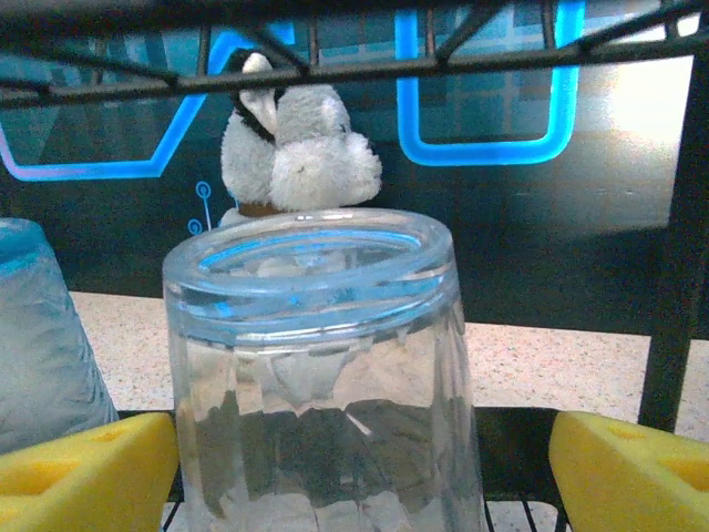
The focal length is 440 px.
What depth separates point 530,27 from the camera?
12.11 inches

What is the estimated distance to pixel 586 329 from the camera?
0.37 metres

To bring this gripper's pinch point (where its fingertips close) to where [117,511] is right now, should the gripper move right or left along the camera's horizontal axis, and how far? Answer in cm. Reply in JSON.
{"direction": "left", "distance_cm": 4.1}

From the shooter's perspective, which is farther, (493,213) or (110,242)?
(110,242)

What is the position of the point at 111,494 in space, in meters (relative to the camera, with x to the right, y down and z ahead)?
(-0.040, 0.037, 0.070)

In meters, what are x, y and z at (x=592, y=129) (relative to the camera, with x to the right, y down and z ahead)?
(0.174, -0.104, 0.318)

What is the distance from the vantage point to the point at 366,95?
0.36 meters

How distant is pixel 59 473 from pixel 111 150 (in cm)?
46.4

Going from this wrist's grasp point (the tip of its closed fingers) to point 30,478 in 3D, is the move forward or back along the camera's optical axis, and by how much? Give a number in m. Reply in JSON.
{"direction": "back", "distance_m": 0.022}

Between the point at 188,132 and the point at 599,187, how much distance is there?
0.37 metres

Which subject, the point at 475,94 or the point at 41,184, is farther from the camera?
the point at 41,184

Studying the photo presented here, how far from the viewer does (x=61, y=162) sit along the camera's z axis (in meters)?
0.48

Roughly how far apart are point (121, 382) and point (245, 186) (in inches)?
7.48

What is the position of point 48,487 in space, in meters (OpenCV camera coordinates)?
(-0.048, 0.034, 0.067)

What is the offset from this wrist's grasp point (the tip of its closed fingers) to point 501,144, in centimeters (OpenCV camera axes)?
(11.3, -13.4, 24.7)

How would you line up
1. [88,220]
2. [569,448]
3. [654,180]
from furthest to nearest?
[88,220], [654,180], [569,448]

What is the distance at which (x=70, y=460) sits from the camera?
70 millimetres

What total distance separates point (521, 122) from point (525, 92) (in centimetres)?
2.1

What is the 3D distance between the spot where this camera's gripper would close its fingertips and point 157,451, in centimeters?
4.2

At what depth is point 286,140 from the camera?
27.9cm

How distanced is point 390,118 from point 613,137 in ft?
0.55

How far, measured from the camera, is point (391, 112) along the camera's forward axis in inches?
14.02

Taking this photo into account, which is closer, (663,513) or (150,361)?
(663,513)

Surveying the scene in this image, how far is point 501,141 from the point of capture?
0.34m

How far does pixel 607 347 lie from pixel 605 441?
313 millimetres

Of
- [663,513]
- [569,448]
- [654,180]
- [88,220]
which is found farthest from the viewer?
[88,220]

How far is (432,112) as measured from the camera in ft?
1.14
